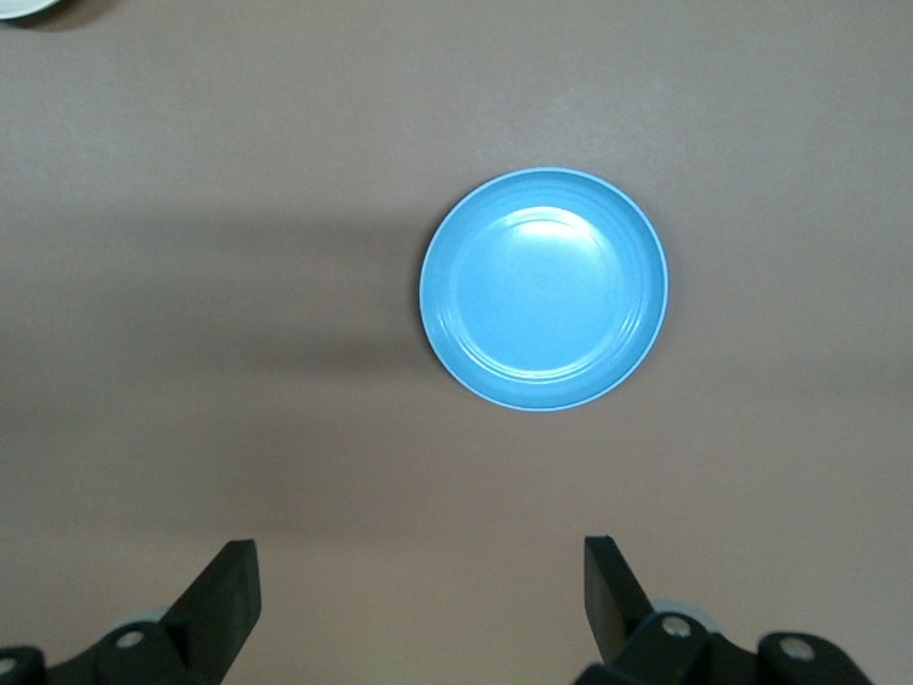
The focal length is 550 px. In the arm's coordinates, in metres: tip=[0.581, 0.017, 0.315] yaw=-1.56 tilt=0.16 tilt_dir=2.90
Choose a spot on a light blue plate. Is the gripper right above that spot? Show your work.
Light blue plate: at (545, 290)
Spot straight below the gripper: (457, 319)
Gap right in the image ≈ 0.073 m
Gap up in the image ≈ 0.023 m
Image right, in the arm's axes = (cos(yaw), sin(yaw)) = (cos(-1.56), sin(-1.56)) = (0.011, -1.000)
Image up, in the arm's axes = (-sin(yaw), cos(yaw)) = (1.000, 0.011)
Move = gap right × image right + gap up × image up = 0.073 × (0.011, -1.000) + 0.023 × (1.000, 0.011) = (0.024, -0.073) m
New position = tip + move = (0.581, 0.017) + (0.024, -0.073) = (0.605, -0.056) m
Length of the move = √(0.024² + (-0.073)²) = 0.077 m
Lined up (within 0.02 m)? 0.077 ≥ 0.02, so no
